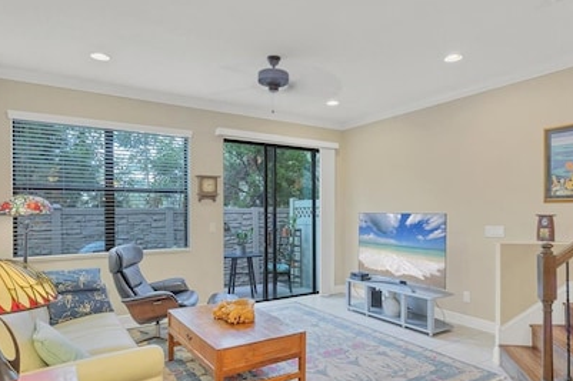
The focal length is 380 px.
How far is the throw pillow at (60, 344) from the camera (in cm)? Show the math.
Edge pixels: (36, 321), (83, 359)
True size ≈ 30.2 cm
Apparent size = √((83 - 36)² + (359 - 321)²) = 60 px
Distance from the camera = focal length × true size / apparent size = 380 × 30.2 / 60 = 191.3 cm
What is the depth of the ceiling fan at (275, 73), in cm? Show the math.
Edge pixels: (273, 54), (273, 92)
True size ≈ 34.5 cm
Apparent size = 92 - 54 = 38 px
Distance from the camera = focal length × true size / apparent size = 380 × 34.5 / 38 = 345.0 cm
